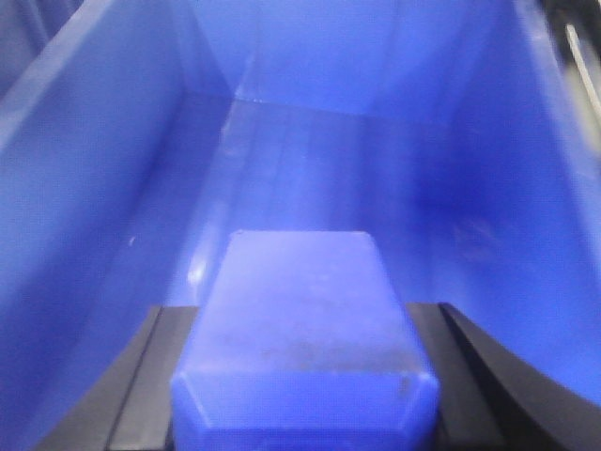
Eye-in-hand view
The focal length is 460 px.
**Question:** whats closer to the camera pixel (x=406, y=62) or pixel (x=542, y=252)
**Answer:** Pixel (x=542, y=252)

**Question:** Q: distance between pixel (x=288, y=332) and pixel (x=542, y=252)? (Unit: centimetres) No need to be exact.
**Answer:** Roughly 26 centimeters

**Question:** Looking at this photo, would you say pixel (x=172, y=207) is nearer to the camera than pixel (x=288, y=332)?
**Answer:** No

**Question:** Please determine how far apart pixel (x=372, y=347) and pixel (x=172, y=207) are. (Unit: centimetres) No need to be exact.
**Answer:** Roughly 39 centimeters

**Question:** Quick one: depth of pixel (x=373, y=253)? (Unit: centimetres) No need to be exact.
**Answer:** Roughly 11 centimeters

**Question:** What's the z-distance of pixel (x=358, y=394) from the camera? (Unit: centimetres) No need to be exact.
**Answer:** Roughly 7 centimeters

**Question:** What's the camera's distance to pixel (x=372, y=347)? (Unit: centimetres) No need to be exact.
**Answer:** Roughly 8 centimeters

